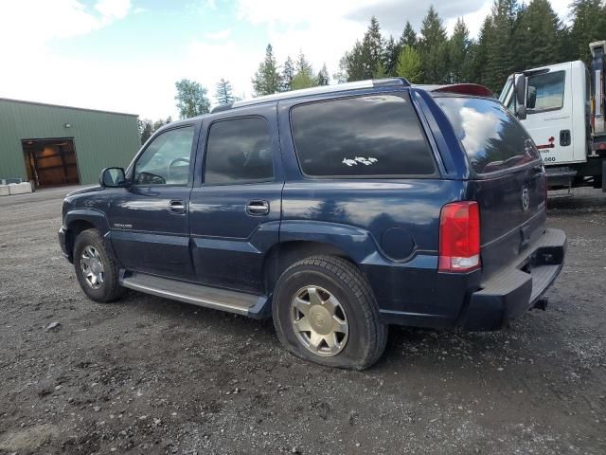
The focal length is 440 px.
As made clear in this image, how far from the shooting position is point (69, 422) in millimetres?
2648

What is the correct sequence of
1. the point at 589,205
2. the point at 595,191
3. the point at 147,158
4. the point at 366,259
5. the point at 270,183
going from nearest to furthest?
1. the point at 366,259
2. the point at 270,183
3. the point at 147,158
4. the point at 589,205
5. the point at 595,191

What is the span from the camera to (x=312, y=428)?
246cm

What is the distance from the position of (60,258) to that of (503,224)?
6999 mm

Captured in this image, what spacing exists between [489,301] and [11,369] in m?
3.48

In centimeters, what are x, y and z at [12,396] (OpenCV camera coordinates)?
(-197, 114, 298)

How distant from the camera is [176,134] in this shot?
13.0 ft

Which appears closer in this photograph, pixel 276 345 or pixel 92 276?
pixel 276 345

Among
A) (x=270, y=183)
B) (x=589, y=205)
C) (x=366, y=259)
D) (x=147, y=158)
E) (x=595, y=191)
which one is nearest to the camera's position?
(x=366, y=259)

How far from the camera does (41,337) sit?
3971 mm

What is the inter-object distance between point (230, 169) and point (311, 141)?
30.8 inches

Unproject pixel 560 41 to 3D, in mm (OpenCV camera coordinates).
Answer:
(33826, -24482, 57969)

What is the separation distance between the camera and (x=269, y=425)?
252 cm

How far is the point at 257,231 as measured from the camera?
10.5 feet

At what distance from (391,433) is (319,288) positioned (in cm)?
98

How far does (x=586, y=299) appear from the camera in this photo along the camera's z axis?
4.03 meters

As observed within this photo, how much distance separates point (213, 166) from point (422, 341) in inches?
85.3

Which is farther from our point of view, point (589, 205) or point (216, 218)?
point (589, 205)

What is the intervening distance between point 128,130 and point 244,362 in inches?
1605

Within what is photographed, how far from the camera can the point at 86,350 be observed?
12.0 feet

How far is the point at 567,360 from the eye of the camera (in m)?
2.98

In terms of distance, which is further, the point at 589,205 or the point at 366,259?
the point at 589,205

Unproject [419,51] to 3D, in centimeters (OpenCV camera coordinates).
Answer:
(2085, -3132, 7856)
